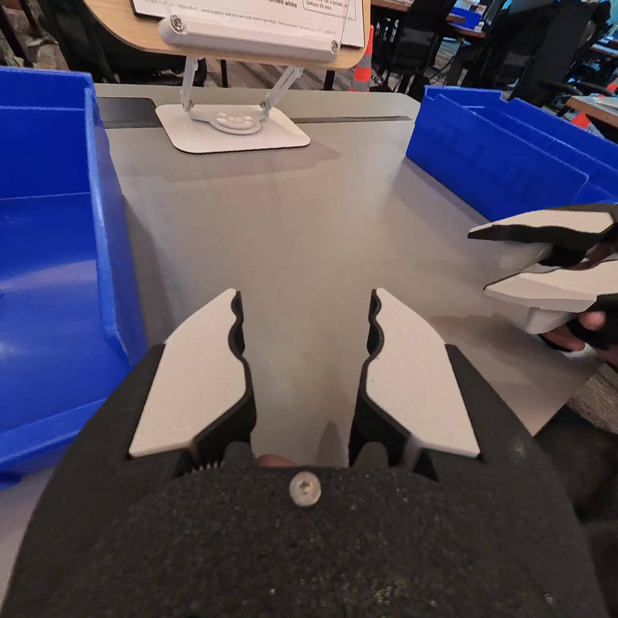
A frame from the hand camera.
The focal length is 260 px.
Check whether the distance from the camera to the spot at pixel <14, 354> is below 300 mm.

yes

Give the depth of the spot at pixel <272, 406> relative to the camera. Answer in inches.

7.4

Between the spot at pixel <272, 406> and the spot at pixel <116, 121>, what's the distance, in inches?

19.1

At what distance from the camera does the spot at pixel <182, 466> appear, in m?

0.058

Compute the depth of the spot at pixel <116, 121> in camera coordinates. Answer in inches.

15.4

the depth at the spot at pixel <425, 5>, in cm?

206.2

